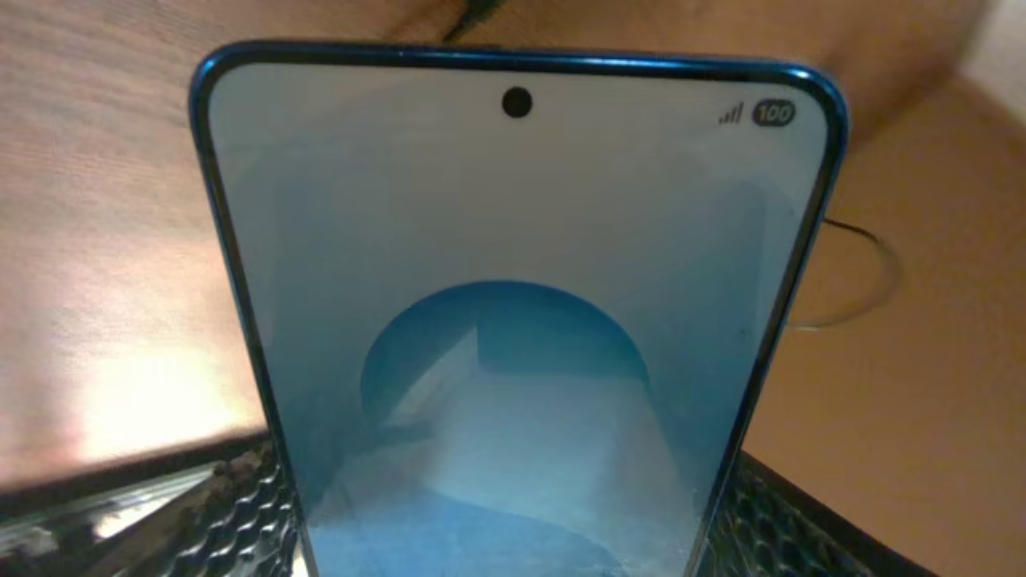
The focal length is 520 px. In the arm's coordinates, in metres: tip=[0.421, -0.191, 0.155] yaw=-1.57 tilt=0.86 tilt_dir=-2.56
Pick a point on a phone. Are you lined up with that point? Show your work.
Phone: pixel (518, 221)
Going straight down, the gripper lands at: (508, 473)
Gap right in the picture: about 0.015 m
Gap up in the picture: about 0.046 m
Picture right, in the arm's axes = (cos(yaw), sin(yaw)) = (cos(-1.57), sin(-1.57)) = (0.001, -1.000)
Picture up, in the arm's axes = (-sin(yaw), cos(yaw)) = (1.000, 0.001)
Move = gap right * picture right + gap up * picture up = 0.015 * (0.001, -1.000) + 0.046 * (1.000, 0.001) = (0.046, -0.015) m
Target = tip + move = (0.421, -0.191) + (0.046, -0.015) = (0.467, -0.206) m
Length of the move = sqrt(0.046^2 + (-0.015)^2) = 0.048 m
Lined up (within 0.02 m)? 0.048 >= 0.02, so no
